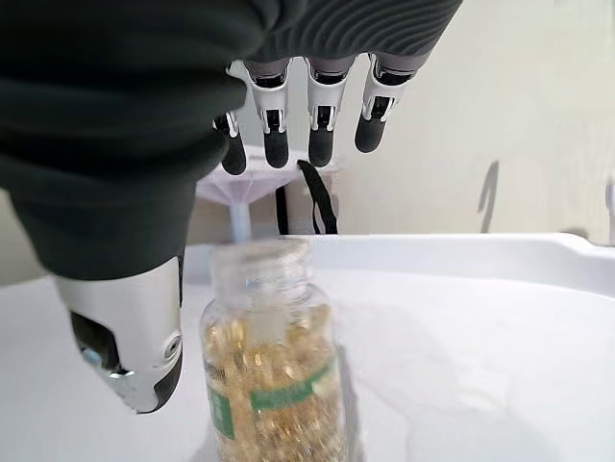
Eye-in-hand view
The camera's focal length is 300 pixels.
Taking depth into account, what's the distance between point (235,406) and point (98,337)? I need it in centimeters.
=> about 6.6 cm
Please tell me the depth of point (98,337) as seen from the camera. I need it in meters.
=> about 0.061 m
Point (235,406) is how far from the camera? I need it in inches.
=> about 4.3 in
